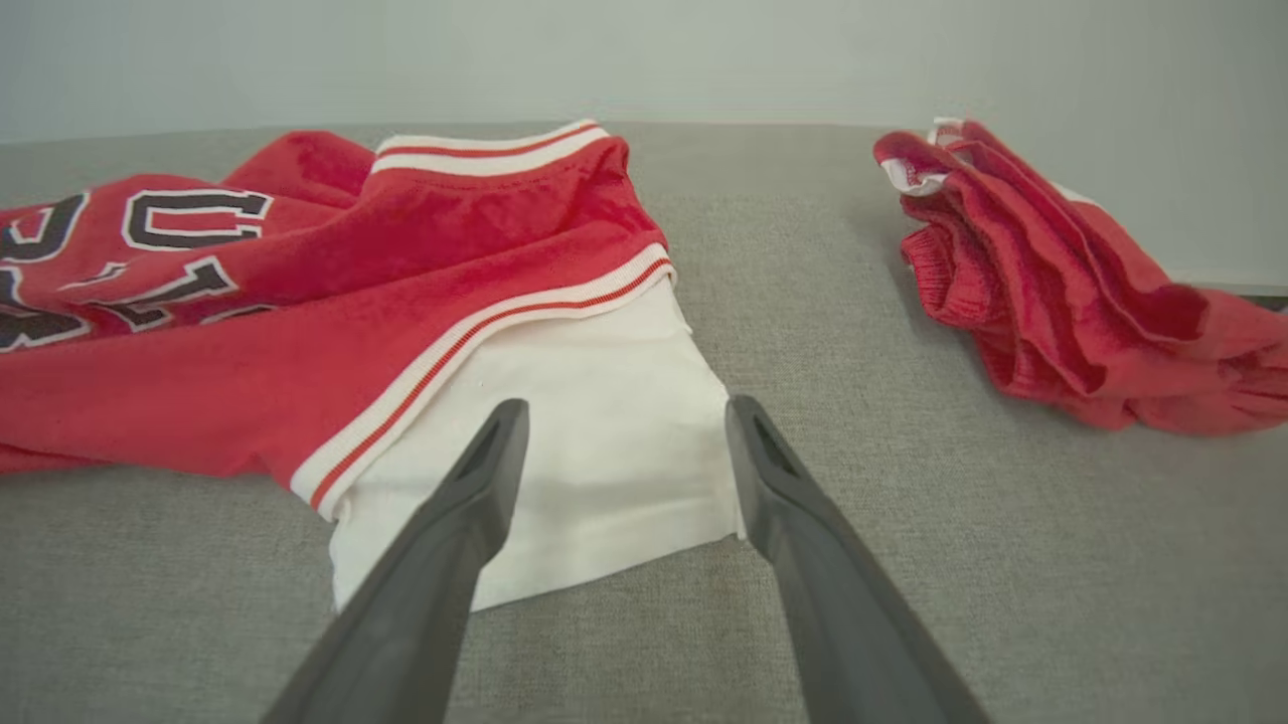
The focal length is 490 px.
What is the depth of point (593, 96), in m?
0.524
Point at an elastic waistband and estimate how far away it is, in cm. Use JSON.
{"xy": [463, 157], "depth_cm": 17.6}
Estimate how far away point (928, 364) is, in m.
0.210
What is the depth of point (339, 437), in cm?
15.8
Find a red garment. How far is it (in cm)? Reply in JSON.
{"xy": [1111, 343], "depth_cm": 16.3}
